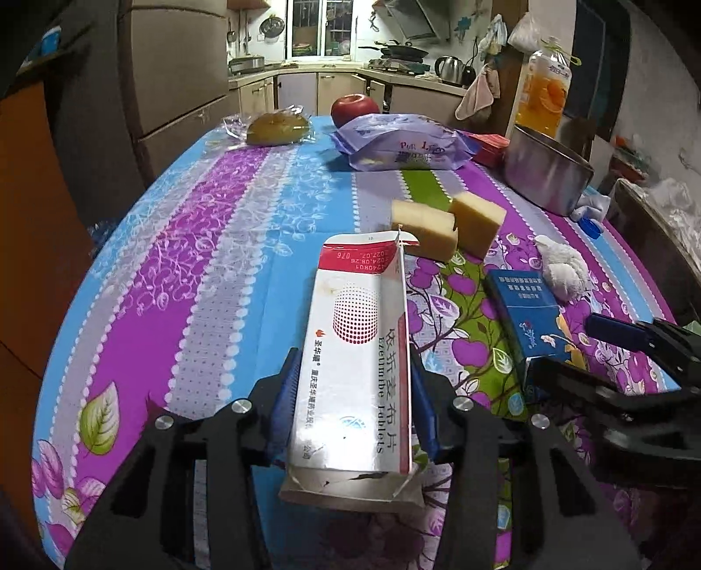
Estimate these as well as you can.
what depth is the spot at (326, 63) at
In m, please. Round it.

2.18 m

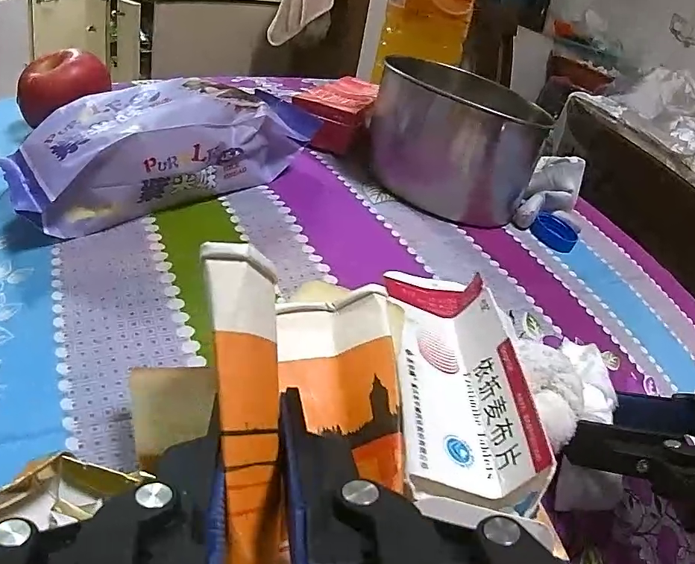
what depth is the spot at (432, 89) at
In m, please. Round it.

0.27 m

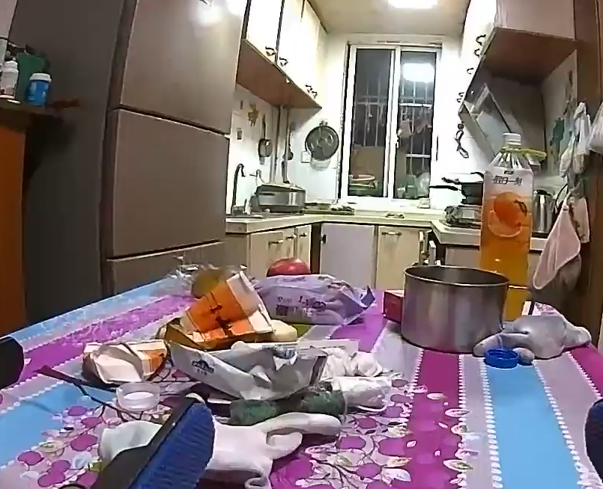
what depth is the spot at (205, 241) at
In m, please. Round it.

1.43 m

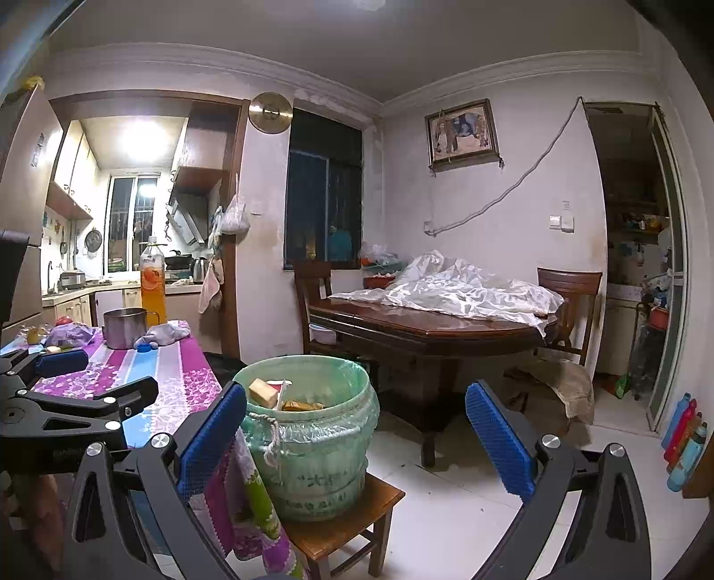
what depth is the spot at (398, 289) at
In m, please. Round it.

1.31 m

